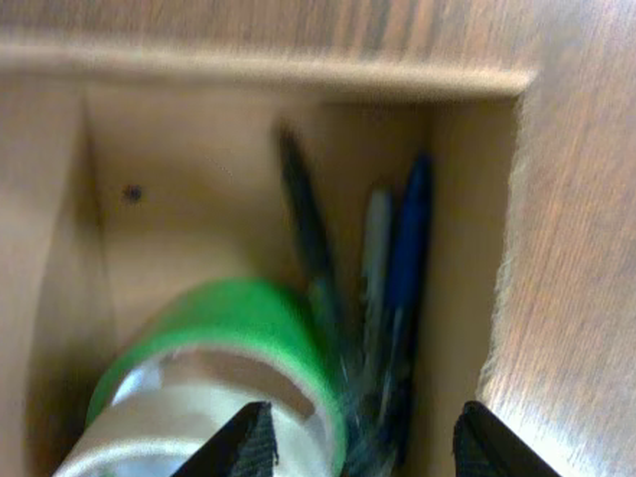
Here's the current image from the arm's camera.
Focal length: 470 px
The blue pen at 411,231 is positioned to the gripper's right.
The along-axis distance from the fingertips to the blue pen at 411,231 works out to 10.1 cm.
